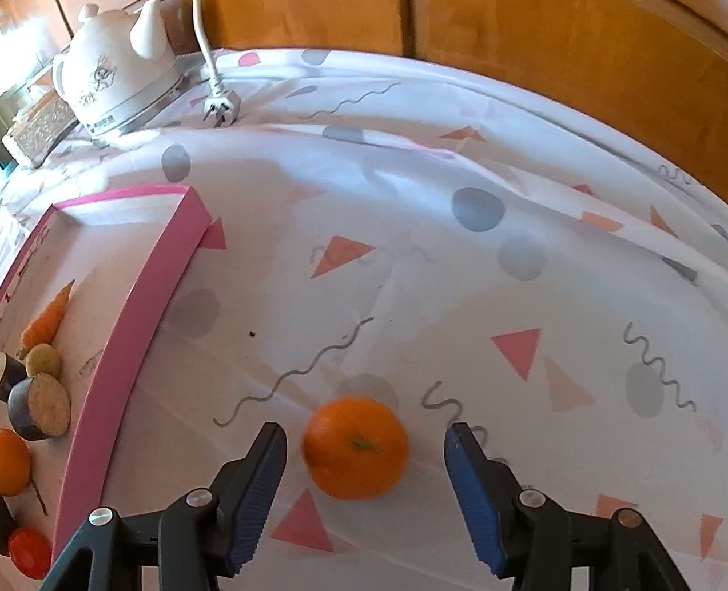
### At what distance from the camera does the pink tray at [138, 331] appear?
Maybe 5.9 inches.

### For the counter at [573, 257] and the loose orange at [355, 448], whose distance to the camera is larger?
The counter is further.

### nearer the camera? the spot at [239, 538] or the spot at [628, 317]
The spot at [239, 538], I think.

